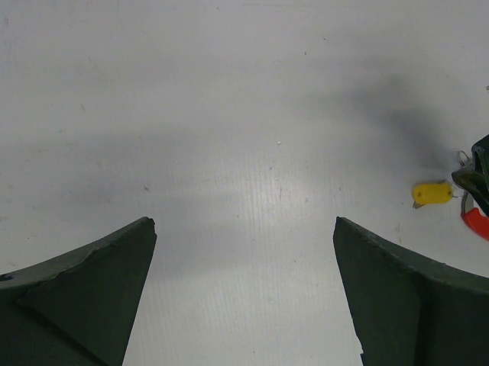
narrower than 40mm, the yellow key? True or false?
true
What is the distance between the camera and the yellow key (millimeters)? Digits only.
328
